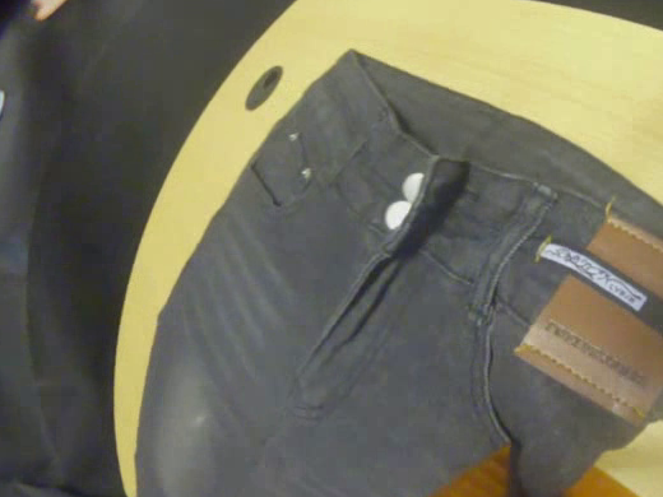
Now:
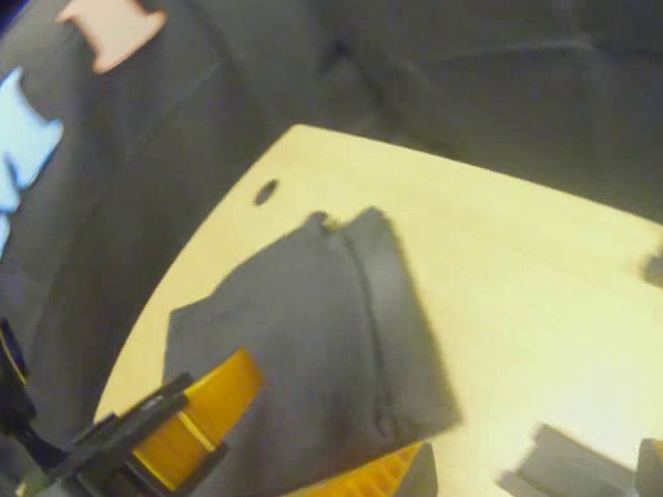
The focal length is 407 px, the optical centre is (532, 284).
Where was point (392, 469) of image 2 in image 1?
moved
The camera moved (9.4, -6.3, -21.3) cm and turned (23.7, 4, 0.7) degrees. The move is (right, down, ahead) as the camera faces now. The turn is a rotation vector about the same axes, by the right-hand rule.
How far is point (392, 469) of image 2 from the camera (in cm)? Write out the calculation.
Match in image 1: it moved, so can't triangulate
Depth: about 11.7 cm
